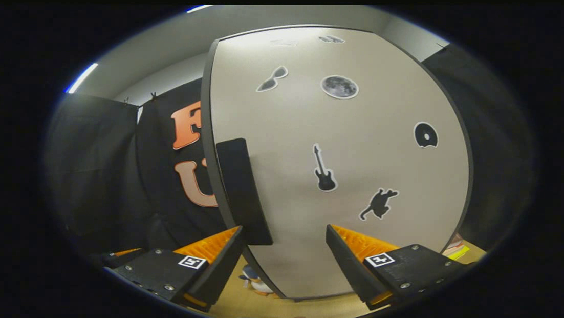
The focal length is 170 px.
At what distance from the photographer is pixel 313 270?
0.540 ft

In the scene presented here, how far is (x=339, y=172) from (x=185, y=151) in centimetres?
57.1

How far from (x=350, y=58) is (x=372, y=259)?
24.9 centimetres

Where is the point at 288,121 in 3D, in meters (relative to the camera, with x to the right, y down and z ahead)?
(0.008, -0.046, 0.175)

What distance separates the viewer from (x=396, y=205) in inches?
6.17

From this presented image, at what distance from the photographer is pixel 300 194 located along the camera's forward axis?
0.170 m

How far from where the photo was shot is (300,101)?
175 millimetres

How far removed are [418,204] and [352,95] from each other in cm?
18.1

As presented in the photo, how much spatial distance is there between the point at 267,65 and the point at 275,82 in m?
0.036

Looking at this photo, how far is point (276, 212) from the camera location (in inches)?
6.73

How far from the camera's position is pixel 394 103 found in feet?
0.528

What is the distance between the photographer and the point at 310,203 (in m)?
0.168

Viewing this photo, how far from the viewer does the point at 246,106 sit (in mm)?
180

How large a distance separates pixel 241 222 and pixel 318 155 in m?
0.114

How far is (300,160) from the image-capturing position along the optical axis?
6.74 inches

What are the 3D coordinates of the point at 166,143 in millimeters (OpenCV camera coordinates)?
(-460, -76, 530)

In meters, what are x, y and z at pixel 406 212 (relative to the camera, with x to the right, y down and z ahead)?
(0.159, 0.075, 0.155)

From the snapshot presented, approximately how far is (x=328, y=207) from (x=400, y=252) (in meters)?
0.105
